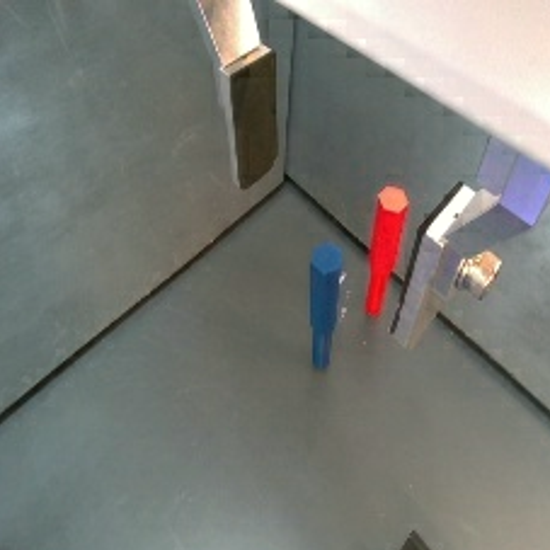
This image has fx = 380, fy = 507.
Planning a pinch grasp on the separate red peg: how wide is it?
2.5 cm.
